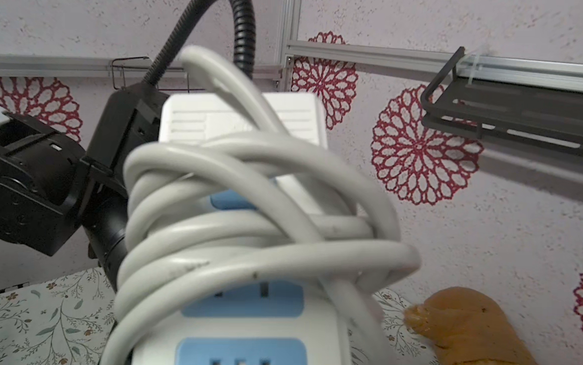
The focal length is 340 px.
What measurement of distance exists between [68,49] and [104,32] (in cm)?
7.4

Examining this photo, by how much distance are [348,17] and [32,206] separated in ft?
2.364

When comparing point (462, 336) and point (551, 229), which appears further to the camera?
point (551, 229)

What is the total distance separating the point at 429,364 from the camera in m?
0.570

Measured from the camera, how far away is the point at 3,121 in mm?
221

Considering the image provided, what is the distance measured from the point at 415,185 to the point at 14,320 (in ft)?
2.525

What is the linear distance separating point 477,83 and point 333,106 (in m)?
0.317

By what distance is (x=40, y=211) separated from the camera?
0.646ft

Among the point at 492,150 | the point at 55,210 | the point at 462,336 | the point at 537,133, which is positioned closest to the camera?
the point at 55,210

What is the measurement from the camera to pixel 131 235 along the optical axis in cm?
8.2

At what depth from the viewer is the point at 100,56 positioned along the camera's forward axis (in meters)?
0.610

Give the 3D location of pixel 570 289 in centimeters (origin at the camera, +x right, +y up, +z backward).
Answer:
(41.1, -15.4, -56.0)

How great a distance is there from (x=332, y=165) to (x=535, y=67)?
568 mm

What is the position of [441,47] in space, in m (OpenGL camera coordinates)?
(0.249, 0.212, -0.639)

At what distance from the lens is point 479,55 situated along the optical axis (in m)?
0.577

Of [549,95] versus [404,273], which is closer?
[404,273]

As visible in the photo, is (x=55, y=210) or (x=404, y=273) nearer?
(x=404, y=273)

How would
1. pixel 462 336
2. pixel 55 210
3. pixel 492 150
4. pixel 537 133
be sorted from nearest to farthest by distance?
pixel 55 210 → pixel 537 133 → pixel 462 336 → pixel 492 150

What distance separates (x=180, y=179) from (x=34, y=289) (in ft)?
2.240

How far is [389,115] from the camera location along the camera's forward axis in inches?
28.80

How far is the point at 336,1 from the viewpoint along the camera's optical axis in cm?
78.3

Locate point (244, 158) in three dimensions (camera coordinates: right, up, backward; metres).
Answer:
(-0.012, 0.005, -0.079)

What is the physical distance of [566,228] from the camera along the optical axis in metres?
0.553
